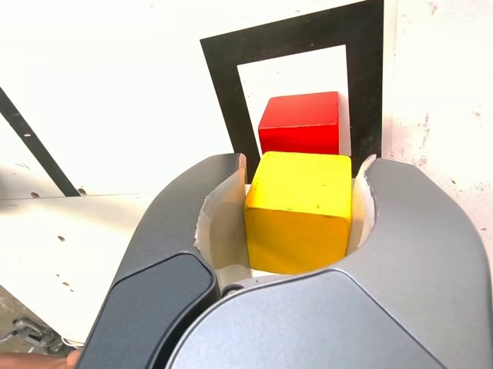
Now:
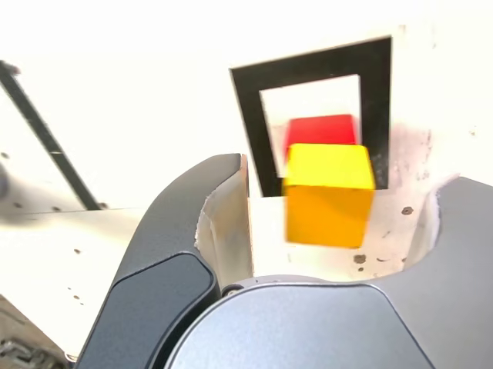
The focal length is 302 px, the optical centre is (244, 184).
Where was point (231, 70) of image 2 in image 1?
[203, 42]
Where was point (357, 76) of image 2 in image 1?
[344, 46]
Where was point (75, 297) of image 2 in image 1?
[65, 283]
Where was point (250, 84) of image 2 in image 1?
[225, 57]
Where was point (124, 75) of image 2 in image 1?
[88, 49]
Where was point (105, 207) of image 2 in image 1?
[84, 193]
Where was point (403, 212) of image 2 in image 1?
hidden
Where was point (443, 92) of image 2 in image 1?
[444, 65]
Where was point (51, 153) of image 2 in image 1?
[24, 136]
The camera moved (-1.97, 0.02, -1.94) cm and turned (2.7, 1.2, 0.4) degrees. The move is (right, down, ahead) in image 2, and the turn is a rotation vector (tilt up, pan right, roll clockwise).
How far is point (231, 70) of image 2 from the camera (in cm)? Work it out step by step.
In image 1: (203, 42)
Lens distortion: small
Without the rotation = (203, 42) rotated by (-2.7, -1.2, -0.4) degrees = (197, 59)
Disparity in x = 197 - 231 = -34 px
Pixels from centre = 197 - 244 = -47 px
Depth = (focal length * move right - pixels from centre * move ahead) / disparity = (302 * (-1.97) - (-47) * (-1.94)) / (-34) = (-594.94 - 91.18) / (-34) = -686.12 / (-34) = 20.2 cm
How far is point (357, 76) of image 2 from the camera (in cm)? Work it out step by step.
In image 1: (344, 46)
Lens distortion: small
Without the rotation = (344, 46) rotated by (-2.7, -1.2, -0.4) degrees = (334, 63)
Disparity in x = 334 - 357 = -23 px
Pixels from centre = 334 - 244 = 90 px
Depth = (focal length * move right - pixels from centre * move ahead) / disparity = (302 * (-1.97) - 90 * (-1.94)) / (-23) = (-594.94 - (-174.6)) / (-23) = -420.34 / (-23) = 18.3 cm
